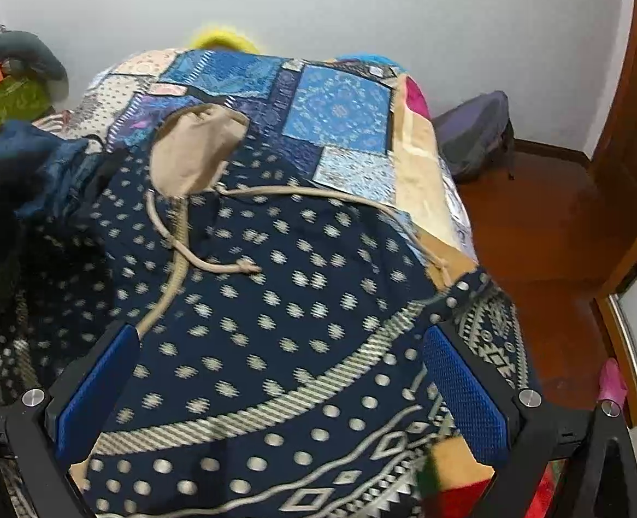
Say which is more distant from the camera: the large navy hooded jacket near (x=267, y=324) or the patchwork quilt near (x=343, y=111).
(a) the large navy hooded jacket
(b) the patchwork quilt
(b) the patchwork quilt
Say which is more distant from the camera: the tan-lined hood near (x=196, y=149) or the grey bag near (x=480, y=138).
(a) the grey bag
(b) the tan-lined hood
(a) the grey bag
Say which is more distant from the camera: the lifted sleeve near (x=57, y=248) or the point at (x=439, y=142).
(a) the point at (x=439, y=142)
(b) the lifted sleeve near (x=57, y=248)
(a) the point at (x=439, y=142)
Say which is more distant from the camera: the point at (x=267, y=164) or the point at (x=139, y=4).
(a) the point at (x=267, y=164)
(b) the point at (x=139, y=4)
(b) the point at (x=139, y=4)
Say which is more distant from the camera: the point at (x=118, y=34) or the point at (x=44, y=384).
(a) the point at (x=118, y=34)
(b) the point at (x=44, y=384)
(a) the point at (x=118, y=34)
Measure the point at (x=483, y=203) to the lifted sleeve near (x=57, y=248), straight line.
(a) 139.0 cm
(b) 69.9 cm
(c) 35.1 cm
(a) 139.0 cm
